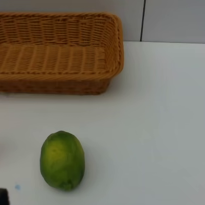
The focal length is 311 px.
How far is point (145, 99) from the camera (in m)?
0.550
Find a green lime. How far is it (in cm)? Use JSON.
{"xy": [62, 160], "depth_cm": 38.4}
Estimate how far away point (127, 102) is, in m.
0.543
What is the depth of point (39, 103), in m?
0.537
